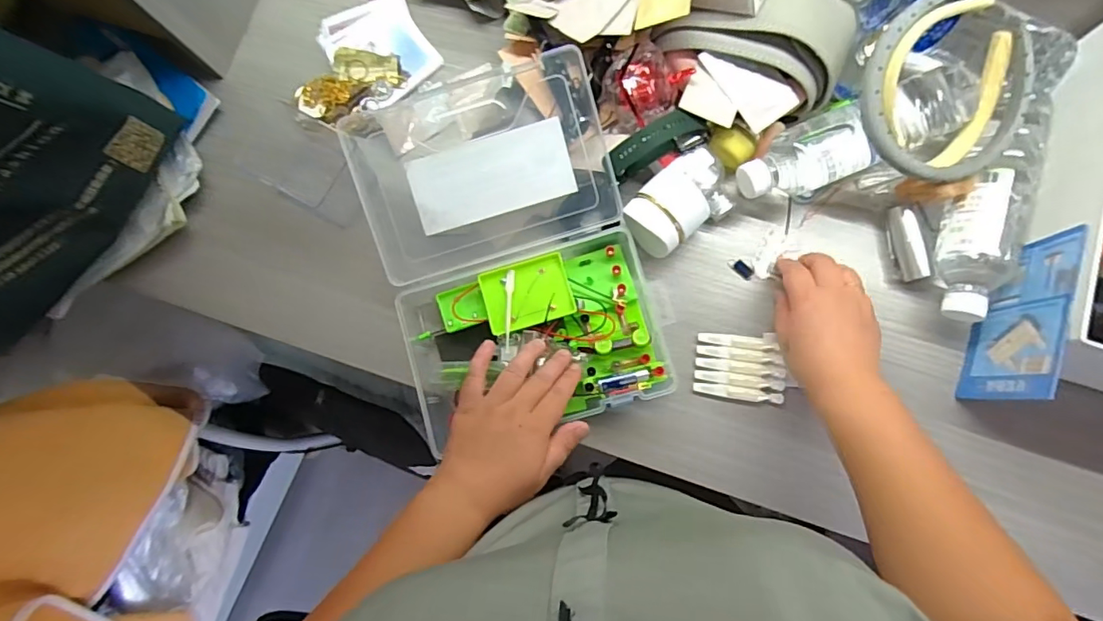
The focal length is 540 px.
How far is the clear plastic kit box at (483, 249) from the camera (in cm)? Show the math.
Edge pixels: (464, 77), (566, 419)
True size ≈ 34.1 cm
Size in pixels = sqrt((566 - 464)^2 + (419 - 77)^2) = 357 px
Depth = focal length * true size / size in pixels = 540 * 34.1 / 357 = 51.6 cm
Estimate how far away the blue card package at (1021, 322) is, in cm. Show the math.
Edge pixels: (1085, 224), (957, 398)
True size ≈ 18.1 cm
Size in pixels = sqrt((1085 - 957)^2 + (398 - 224)^2) = 216 px
Depth = focal length * true size / size in pixels = 540 * 18.1 / 216 = 45.2 cm
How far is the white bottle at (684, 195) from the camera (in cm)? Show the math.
Edge pixels: (631, 233), (720, 166)
True size ≈ 10.5 cm
Size in pixels = sqrt((720 - 631)^2 + (233 - 166)^2) = 111 px
Depth = focal length * true size / size in pixels = 540 * 10.5 / 111 = 51.1 cm
